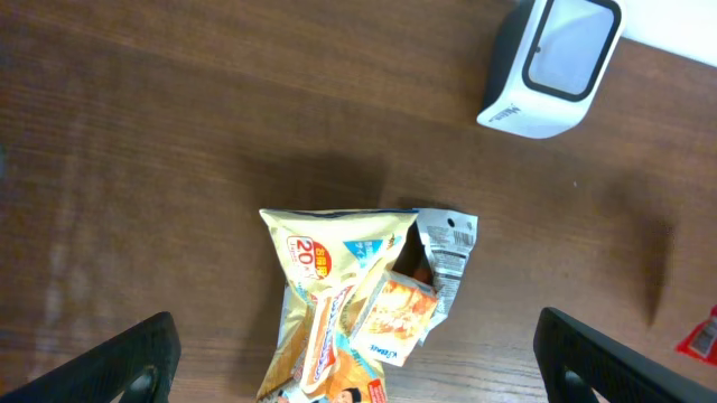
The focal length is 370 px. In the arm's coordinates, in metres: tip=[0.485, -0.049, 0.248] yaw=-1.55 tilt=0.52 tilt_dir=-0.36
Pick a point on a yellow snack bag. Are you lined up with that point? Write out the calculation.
Yellow snack bag: pixel (340, 245)
Where the gripper would land: (307, 252)
Offset right in the picture: about 0.025 m
Offset up in the picture: about 0.004 m
Picture right, in the arm's axes = (cos(yaw), sin(yaw)) = (cos(-1.55), sin(-1.55)) = (0.021, -1.000)
Picture up, in the arm's axes = (-sin(yaw), cos(yaw)) = (1.000, 0.021)
Move = offset right * picture right + offset up * picture up = 0.025 * (0.021, -1.000) + 0.004 * (1.000, 0.021) = (0.005, -0.025) m
New position = tip + move = (0.485, -0.049) + (0.005, -0.025) = (0.490, -0.074) m
Distance to move = sqrt(0.005^2 + (-0.025)^2) = 0.025 m
Lined up (within 0.02 m)? 0.025 >= 0.02, so no
